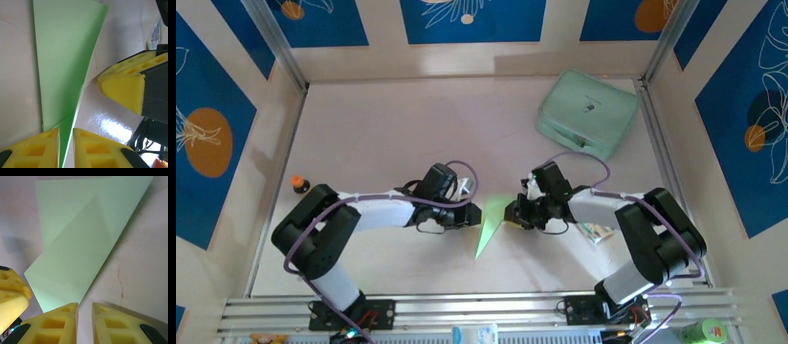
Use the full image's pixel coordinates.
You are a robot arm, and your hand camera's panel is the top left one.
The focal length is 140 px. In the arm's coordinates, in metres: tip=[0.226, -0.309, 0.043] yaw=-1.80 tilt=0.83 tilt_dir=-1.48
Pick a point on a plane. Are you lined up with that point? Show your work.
Plane: at (60, 59)
Going straight down, the gripper lands at: (41, 121)
Error right in the picture ≈ 0.021 m
Error up in the picture ≈ 0.049 m
Picture right, in the arm's axes = (cos(yaw), sin(yaw)) = (cos(-1.80), sin(-1.80)) = (-0.227, -0.974)
Picture up, in the arm's axes = (-sin(yaw), cos(yaw)) = (0.974, -0.227)
Move = error right × picture right + error up × picture up = 0.021 × (-0.227, -0.974) + 0.049 × (0.974, -0.227) = (0.043, -0.032) m
New position = tip + move = (0.226, -0.309) + (0.043, -0.032) = (0.269, -0.341) m
Length of the move = √(0.043² + (-0.032)²) = 0.054 m
Lined up (within 0.02 m)? 0.054 ≥ 0.02, so no
